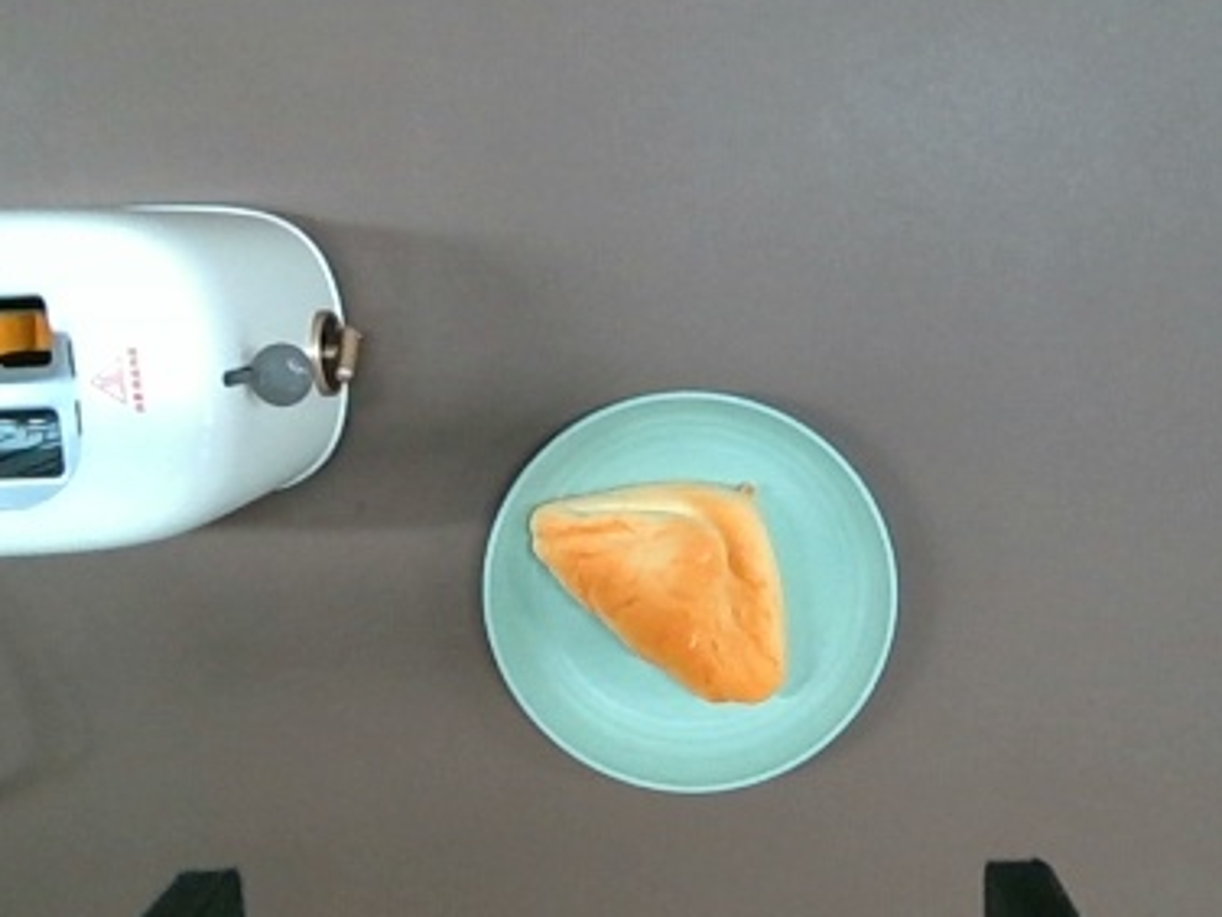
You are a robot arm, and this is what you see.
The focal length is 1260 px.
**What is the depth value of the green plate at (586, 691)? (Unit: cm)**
It's roughly 62.5 centimetres from the lens.

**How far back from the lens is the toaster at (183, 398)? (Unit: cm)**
It's roughly 45.4 centimetres from the lens.

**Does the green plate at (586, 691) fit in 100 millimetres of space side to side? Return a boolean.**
False

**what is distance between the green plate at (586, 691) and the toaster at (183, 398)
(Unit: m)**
Approximately 0.258 metres.

